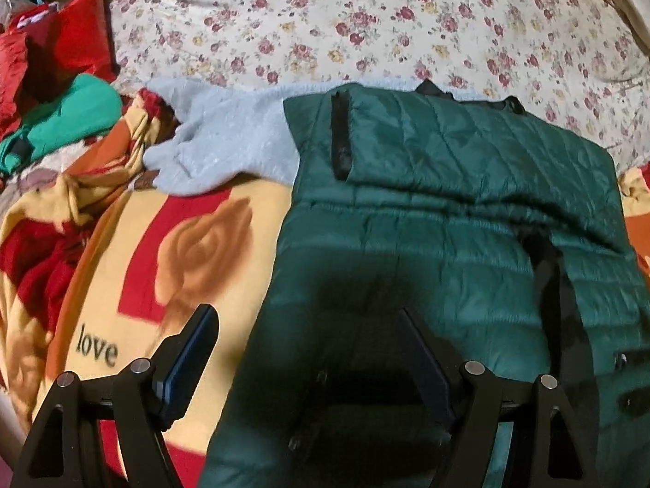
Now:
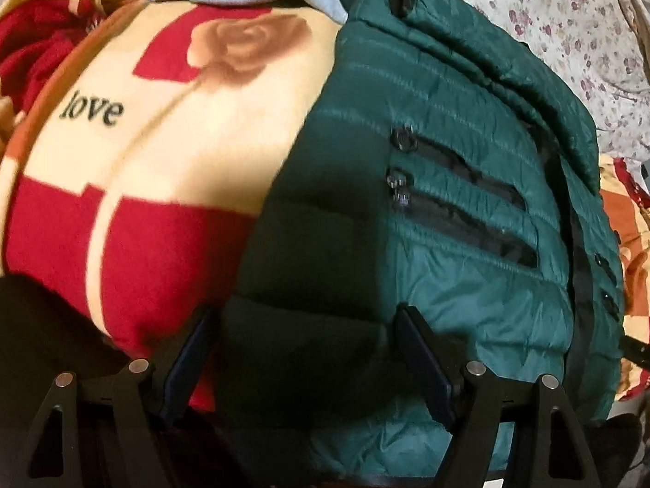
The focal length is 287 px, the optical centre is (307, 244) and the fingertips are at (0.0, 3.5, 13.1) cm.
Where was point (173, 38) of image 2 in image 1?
[145, 259]
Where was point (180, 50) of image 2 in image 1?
[150, 279]
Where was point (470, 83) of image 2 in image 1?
[442, 221]
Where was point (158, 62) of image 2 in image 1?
[136, 296]
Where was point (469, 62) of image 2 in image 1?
[435, 199]
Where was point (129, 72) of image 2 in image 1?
[116, 309]
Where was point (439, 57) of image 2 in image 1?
[399, 206]
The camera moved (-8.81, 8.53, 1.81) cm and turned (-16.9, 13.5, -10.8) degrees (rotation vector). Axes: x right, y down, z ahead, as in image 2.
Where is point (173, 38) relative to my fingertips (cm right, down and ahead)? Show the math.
Match in image 1: (145, 259)
Lens distortion: too large to triangulate
Depth ≈ 17.0 cm
Right of the camera ≈ -10.9 cm
Down from the camera ≈ -16.9 cm
From the fingertips = (right, down, depth) − fingertips = (-10.9, -16.9, 17.0) − (0.0, 3.5, 13.1) = (-10.9, -20.4, 3.9) cm
Would closing now pinch that exact spot? no
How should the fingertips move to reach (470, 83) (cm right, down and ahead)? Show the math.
Match in image 1: (442, 221)
Lens distortion: too large to triangulate
Depth ≈ 19.7 cm
Right of the camera ≈ 14.8 cm
Down from the camera ≈ -14.6 cm
From the fingertips = (right, down, depth) − fingertips = (14.8, -14.6, 19.7) − (0.0, 3.5, 13.1) = (14.8, -18.1, 6.6) cm
Would closing now pinch that exact spot? no
